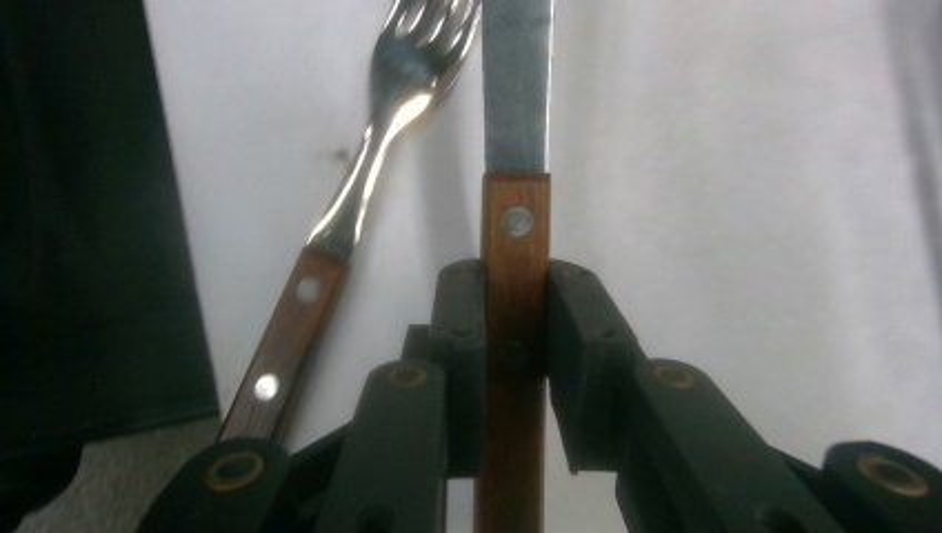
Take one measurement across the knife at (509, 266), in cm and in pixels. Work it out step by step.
Actual span ~ 1.1 cm
Edge pixels: (486, 266), (548, 266)
Span in the image = 548 - 486 = 62 px
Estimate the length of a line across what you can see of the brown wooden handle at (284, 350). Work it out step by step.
Actual span ~ 1.3 cm
Edge pixels: (259, 339), (304, 359)
Span in the image = sqrt((304 - 259)**2 + (359 - 339)**2) = 49 px
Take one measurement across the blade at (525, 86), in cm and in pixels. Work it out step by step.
Actual span ~ 1.1 cm
Edge pixels: (485, 86), (549, 86)
Span in the image = 549 - 485 = 64 px
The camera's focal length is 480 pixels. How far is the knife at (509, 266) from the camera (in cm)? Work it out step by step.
Distance = focal length * actual span / span in the image = 480 * 1.1 / 62 = 8.5 cm
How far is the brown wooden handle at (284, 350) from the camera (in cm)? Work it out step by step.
Distance = focal length * actual span / span in the image = 480 * 1.3 / 49 = 12.7 cm
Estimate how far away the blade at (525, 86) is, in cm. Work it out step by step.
Distance = focal length * actual span / span in the image = 480 * 1.1 / 64 = 8.2 cm
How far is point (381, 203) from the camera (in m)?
0.137
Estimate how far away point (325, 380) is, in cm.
13.5
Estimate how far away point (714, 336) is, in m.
0.144
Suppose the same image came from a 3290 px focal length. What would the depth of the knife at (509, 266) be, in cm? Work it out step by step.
Distance = focal length * actual span / span in the image = 3290 * 1.1 / 62 = 58.4 cm
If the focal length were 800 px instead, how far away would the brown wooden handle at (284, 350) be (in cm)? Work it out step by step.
Distance = focal length * actual span / span in the image = 800 * 1.3 / 49 = 21.2 cm
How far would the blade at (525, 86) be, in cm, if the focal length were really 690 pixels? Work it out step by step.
Distance = focal length * actual span / span in the image = 690 * 1.1 / 64 = 11.9 cm
